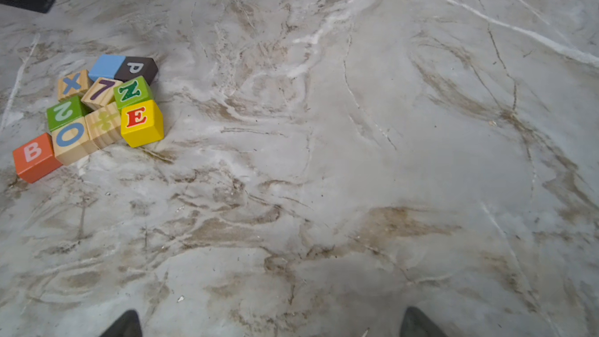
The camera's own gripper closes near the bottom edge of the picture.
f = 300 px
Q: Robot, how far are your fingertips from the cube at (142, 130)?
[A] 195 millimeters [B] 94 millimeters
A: A
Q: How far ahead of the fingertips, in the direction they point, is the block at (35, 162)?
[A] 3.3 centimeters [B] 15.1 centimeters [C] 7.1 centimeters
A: B
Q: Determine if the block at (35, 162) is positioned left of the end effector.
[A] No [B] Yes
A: B
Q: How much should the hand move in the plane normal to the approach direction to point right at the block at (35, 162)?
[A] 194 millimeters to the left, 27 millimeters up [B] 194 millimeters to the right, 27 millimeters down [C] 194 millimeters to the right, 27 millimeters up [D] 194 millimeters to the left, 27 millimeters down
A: D
